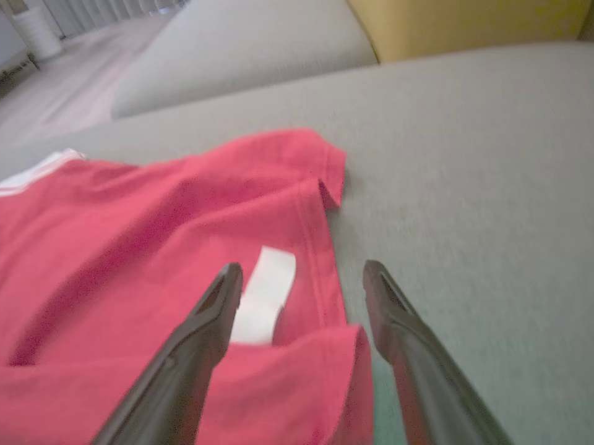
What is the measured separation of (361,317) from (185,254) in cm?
12.7

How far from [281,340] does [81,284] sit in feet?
0.507

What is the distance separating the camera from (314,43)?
59.6cm

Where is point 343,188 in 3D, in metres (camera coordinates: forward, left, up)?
(0.242, -0.037, 0.027)

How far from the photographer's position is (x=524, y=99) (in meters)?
0.288

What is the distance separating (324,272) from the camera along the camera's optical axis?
19.2 centimetres

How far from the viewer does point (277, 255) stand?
19.6cm

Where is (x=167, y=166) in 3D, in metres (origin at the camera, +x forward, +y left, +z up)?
(0.286, 0.119, 0.051)

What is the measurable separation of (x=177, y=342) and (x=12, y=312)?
250 millimetres

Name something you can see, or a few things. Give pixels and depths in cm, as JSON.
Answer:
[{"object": "yellow cushion", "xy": [459, 25], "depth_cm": 47.9}, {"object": "hem", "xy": [335, 370], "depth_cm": 14.0}]

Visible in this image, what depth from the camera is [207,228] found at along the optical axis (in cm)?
21.2

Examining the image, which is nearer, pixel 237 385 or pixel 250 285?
pixel 237 385

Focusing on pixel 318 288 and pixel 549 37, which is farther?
pixel 549 37

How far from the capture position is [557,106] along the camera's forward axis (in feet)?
0.895

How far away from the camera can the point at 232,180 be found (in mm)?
231

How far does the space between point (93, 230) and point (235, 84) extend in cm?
42.7

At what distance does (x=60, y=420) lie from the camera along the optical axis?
0.159 m

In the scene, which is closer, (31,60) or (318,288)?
(318,288)
